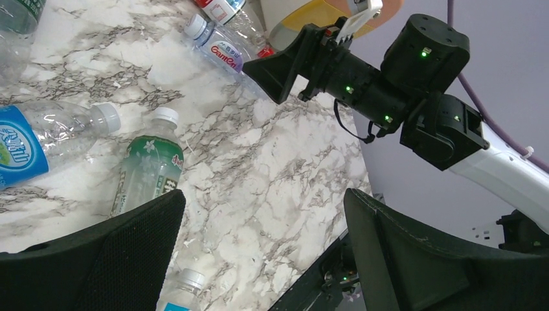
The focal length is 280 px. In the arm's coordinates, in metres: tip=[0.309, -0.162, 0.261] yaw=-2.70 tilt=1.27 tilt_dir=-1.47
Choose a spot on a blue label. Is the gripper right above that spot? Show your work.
Blue label: at (23, 162)
Spot straight below the gripper: (103, 212)
Offset right in the picture ≈ -0.080 m
Offset up in the picture ≈ 0.034 m
Picture right, in the arm's axes = (cos(yaw), sin(yaw)) = (cos(-2.70), sin(-2.70)) = (-0.904, -0.427)
Picture up, in the arm's axes = (-sin(yaw), cos(yaw)) = (0.427, -0.904)
Move = offset right * picture right + offset up * picture up = -0.080 * (-0.904, -0.427) + 0.034 * (0.427, -0.904) = (0.087, 0.003) m
New position = tip + move = (0.309, -0.162) + (0.087, 0.003) = (0.396, -0.159) m
Distance to move = sqrt(0.087^2 + 0.003^2) = 0.087 m
Lined up (within 0.02 m)? 0.087 >= 0.02, so no
